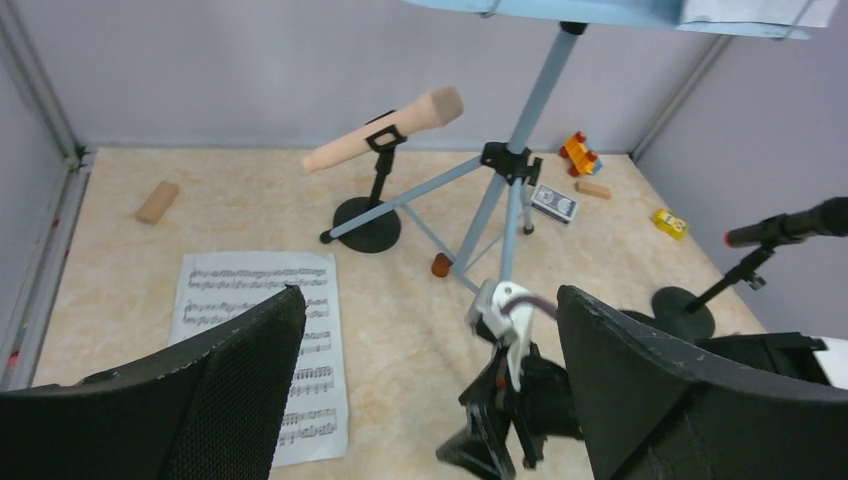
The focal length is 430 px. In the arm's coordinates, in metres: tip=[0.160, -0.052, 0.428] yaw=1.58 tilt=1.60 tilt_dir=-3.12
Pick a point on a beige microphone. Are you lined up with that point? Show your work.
Beige microphone: at (434, 110)
Going straight down, the gripper lands: below the image
Offset right in the image ≈ 0.040 m
Offset up in the image ≈ 0.384 m
Image right, in the arm's axes = (cos(yaw), sin(yaw)) = (cos(1.58), sin(1.58)) = (-0.009, 1.000)
Image up, in the arm's axes = (-sin(yaw), cos(yaw)) = (-1.000, -0.009)
Move = offset right × image right + offset up × image up = 0.040 × (-0.009, 1.000) + 0.384 × (-1.000, -0.009) = (-0.384, 0.037) m
New position = tip + move = (0.160, -0.052) + (-0.384, 0.037) = (-0.224, -0.015) m
Distance to move = √((-0.384)² + 0.037²) = 0.386 m
Lined up (within 0.02 m)? 0.386 ≥ 0.02, so no
